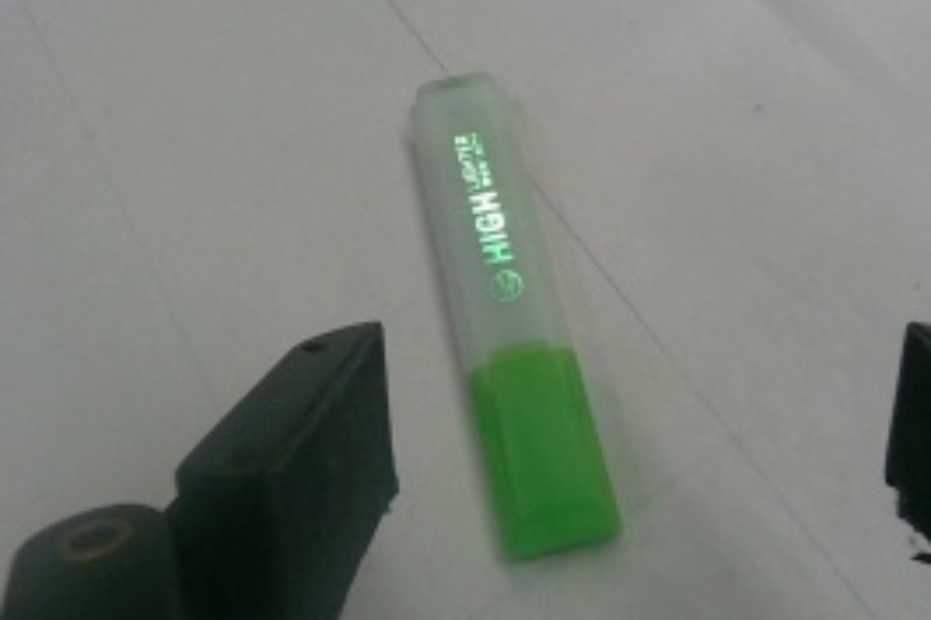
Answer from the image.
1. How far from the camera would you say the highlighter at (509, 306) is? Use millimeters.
164 mm from the camera.
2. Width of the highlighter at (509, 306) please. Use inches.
I'd put it at 0.9 in.
